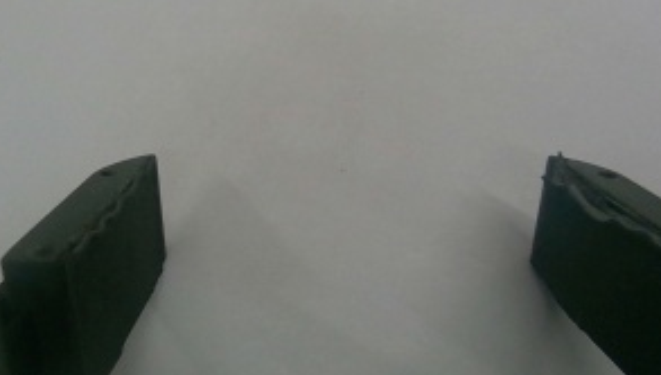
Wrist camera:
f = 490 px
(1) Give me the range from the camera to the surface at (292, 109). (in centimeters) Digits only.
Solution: 12
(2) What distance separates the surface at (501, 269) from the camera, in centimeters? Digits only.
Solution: 10
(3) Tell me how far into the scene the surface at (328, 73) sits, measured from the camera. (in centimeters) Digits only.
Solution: 12
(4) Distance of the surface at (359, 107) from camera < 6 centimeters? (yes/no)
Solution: no
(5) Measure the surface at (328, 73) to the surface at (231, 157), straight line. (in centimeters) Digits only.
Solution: 3
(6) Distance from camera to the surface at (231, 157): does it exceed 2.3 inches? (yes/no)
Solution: yes
